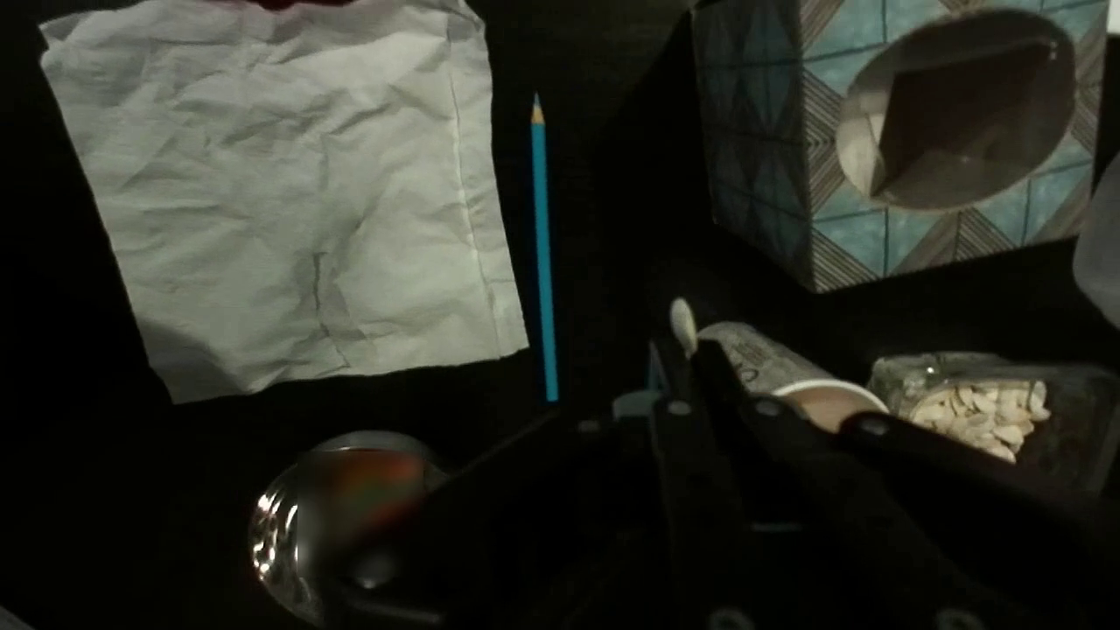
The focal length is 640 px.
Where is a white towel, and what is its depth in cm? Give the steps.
Location: (279, 202)
Endpoints: (98, 210), (491, 157)
Span in pixels = sqrt((491 - 98)^2 + (210 - 157)^2) = 397 px
Real span: about 20.1 cm
Depth = focal length * real span / span in pixels = 640 * 20.1 / 397 = 32.4 cm
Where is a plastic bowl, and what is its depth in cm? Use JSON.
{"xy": [1080, 411], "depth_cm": 37.8}
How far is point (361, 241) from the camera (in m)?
0.345
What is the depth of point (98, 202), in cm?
32.5
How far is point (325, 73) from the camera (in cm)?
31.4
